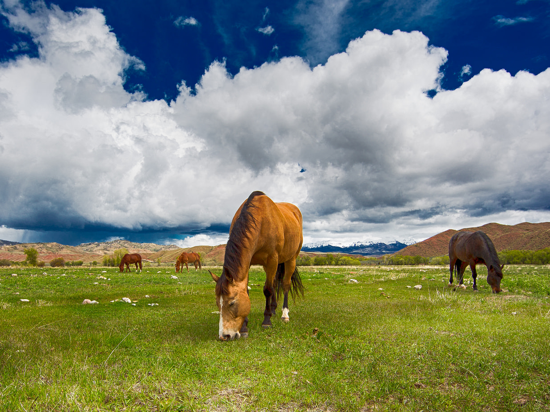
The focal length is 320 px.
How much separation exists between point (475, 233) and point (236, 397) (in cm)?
1795

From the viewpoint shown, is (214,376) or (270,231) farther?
(270,231)

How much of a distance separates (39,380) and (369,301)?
11181 millimetres

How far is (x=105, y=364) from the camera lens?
15.2 feet

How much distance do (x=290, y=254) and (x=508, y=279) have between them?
15701mm

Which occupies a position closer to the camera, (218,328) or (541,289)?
(218,328)

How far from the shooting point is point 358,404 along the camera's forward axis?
3.93 meters

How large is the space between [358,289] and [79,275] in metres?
20.6

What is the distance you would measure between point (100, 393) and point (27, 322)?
5966 mm

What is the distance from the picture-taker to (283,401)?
3917mm

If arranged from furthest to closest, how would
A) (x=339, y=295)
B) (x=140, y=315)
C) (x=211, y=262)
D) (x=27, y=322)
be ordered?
1. (x=211, y=262)
2. (x=339, y=295)
3. (x=140, y=315)
4. (x=27, y=322)

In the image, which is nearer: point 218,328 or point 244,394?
point 244,394

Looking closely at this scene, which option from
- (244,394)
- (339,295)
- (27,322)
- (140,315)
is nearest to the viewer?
(244,394)

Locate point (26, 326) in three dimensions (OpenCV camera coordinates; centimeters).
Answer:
(-614, 299, 715)

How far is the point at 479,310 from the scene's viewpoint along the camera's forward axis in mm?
10801

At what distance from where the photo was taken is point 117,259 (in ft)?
196

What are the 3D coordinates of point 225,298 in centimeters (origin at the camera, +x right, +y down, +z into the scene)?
(-106, 193, 653)

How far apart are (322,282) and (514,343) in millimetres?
15046

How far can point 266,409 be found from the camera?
3673 millimetres

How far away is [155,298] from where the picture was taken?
13101mm

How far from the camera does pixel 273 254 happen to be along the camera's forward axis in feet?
27.1

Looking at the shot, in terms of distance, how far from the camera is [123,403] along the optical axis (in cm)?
350

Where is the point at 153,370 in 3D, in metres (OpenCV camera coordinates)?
(-1.81, 2.44, 4.53)
